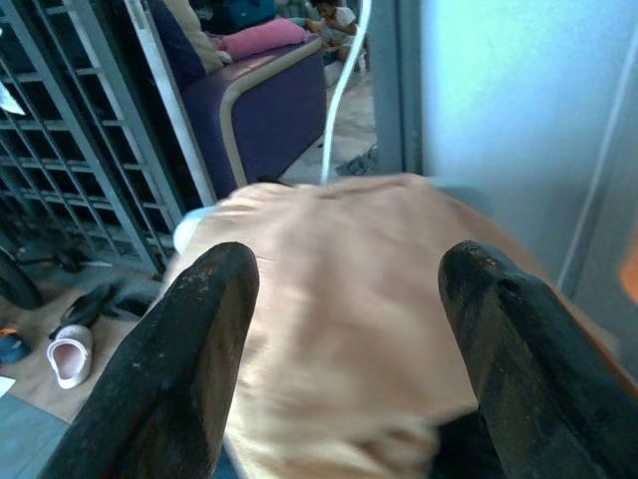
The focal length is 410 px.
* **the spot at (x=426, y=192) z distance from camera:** 27cm
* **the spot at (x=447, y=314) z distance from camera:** 10cm
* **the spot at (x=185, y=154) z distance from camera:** 121cm
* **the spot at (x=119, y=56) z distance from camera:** 99cm
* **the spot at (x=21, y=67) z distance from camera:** 106cm
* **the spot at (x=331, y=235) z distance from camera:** 23cm
